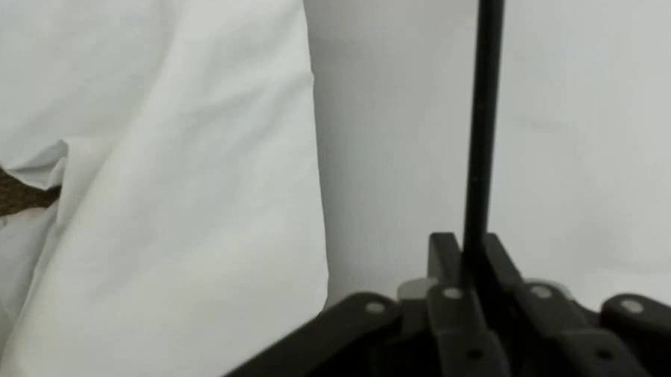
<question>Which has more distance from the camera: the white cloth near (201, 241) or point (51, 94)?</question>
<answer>white cloth near (201, 241)</answer>
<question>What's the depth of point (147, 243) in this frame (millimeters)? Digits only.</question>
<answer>248</answer>
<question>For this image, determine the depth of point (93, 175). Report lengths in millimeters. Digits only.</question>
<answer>235</answer>
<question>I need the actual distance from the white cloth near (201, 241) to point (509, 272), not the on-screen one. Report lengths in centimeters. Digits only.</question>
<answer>17</answer>
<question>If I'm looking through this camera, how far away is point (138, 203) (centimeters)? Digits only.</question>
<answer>24</answer>
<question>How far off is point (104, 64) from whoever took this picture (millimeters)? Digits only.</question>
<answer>241</answer>
